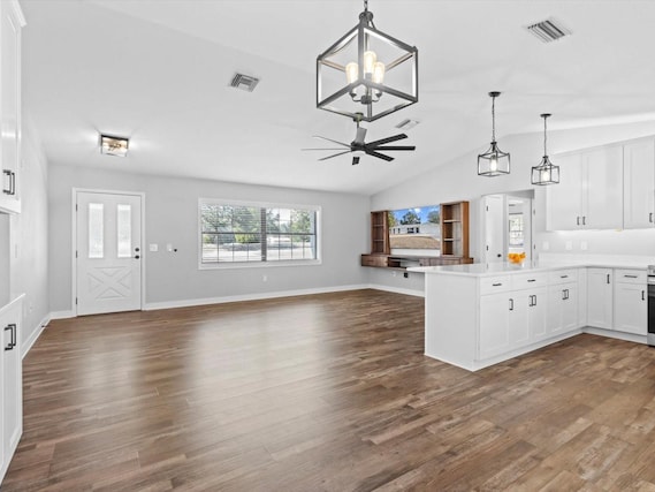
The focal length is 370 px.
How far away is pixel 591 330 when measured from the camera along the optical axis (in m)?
4.86

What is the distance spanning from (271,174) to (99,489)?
19.4 ft

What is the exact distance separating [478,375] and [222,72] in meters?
3.88

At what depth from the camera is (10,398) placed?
6.86 feet

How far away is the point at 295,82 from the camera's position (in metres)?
4.12

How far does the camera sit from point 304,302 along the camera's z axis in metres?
7.34

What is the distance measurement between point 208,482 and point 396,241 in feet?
24.2

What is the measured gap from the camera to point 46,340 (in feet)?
15.2

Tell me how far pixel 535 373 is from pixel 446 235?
4540 millimetres

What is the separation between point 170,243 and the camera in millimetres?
6901

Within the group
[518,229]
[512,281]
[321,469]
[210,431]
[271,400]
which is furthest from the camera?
[518,229]

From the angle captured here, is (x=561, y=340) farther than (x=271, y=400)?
Yes

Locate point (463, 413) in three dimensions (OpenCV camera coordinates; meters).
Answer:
(0.97, 1.20, 2.61)

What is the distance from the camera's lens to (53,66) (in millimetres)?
3439

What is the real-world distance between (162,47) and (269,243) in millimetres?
5131

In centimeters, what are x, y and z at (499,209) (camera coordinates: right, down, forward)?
(328, -70, 694)

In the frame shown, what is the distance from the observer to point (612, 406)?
270 centimetres

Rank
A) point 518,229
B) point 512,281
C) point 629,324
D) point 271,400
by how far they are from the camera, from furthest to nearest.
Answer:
point 518,229, point 629,324, point 512,281, point 271,400

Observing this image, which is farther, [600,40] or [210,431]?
[600,40]

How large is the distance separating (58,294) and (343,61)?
571 cm

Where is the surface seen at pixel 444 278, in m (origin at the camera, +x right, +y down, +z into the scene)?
(1.21, 0.33, 3.76)

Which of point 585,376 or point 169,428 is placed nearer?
point 169,428

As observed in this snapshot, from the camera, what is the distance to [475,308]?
343 cm
